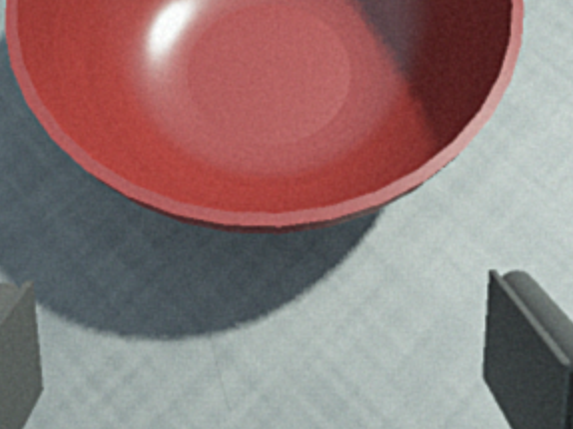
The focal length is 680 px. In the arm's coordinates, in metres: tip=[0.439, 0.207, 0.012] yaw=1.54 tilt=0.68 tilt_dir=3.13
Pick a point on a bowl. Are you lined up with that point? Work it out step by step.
Bowl: pixel (264, 16)
Where the gripper would land, going straight down: (271, 380)
Error right in the image: about 0.000 m
Error up in the image: about 0.118 m
Image right, in the arm's axes = (cos(yaw), sin(yaw)) = (cos(1.54), sin(1.54)) = (0.031, 1.000)
Image up, in the arm's axes = (-sin(yaw), cos(yaw)) = (-1.000, 0.031)
Move = error right * image right + error up * image up = 0.000 * (0.031, 1.000) + 0.118 * (-1.000, 0.031) = (-0.118, 0.004) m
Goal = tip + move = (0.439, 0.207) + (-0.118, 0.004) = (0.321, 0.211) m
Length of the move = sqrt((-0.118)^2 + 0.004^2) = 0.118 m
Lined up (within 0.02 m)? 0.118 >= 0.02, so no
